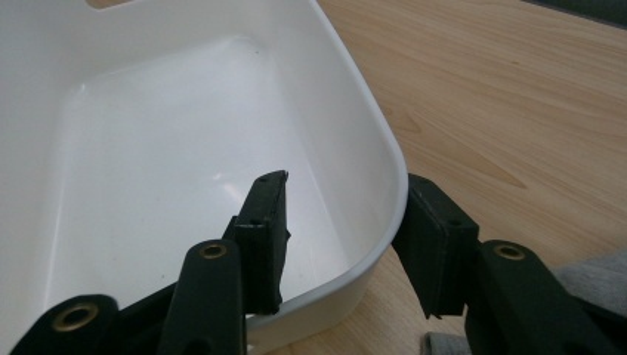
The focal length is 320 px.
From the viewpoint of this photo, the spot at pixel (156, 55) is 284 mm away.
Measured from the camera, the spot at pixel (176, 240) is 192 mm away.
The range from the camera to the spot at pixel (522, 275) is 62 mm.
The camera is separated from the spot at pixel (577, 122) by 212 mm.
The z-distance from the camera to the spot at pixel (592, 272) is 152 mm.
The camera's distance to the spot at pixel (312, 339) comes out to 157 mm.
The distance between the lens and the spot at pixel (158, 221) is 200 mm.
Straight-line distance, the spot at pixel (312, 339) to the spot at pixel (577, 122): 219 mm.
